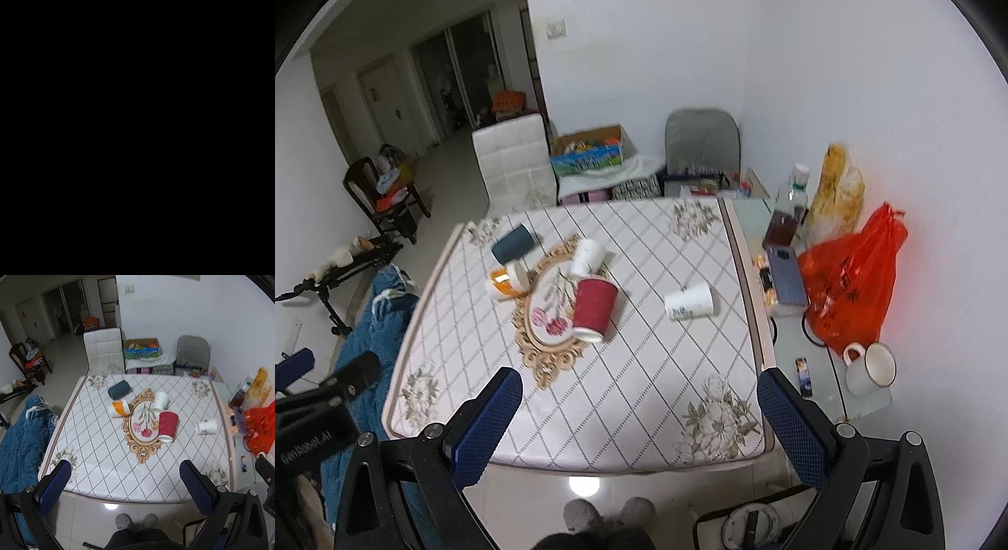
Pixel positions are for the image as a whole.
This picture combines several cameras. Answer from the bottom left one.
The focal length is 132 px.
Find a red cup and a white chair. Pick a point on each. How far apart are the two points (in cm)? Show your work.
Red cup: at (167, 426), depth ≈ 50.8 cm
White chair: at (103, 351), depth ≈ 127.8 cm
Offset in the image plane ≈ 88.2 cm
Depth offset = 127.8 - 50.8 = 77.0 cm
Total distance = sqrt(offset in the image plane^2 + depth offset^2) = sqrt(88.2^2 + 77.0^2) = 117.1 cm
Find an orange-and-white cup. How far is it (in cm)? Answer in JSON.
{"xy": [120, 408], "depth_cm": 57.8}
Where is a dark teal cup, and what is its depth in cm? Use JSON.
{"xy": [120, 389], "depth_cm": 65.7}
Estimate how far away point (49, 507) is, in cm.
6.5
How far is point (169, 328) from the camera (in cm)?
106.3
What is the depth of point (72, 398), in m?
0.728
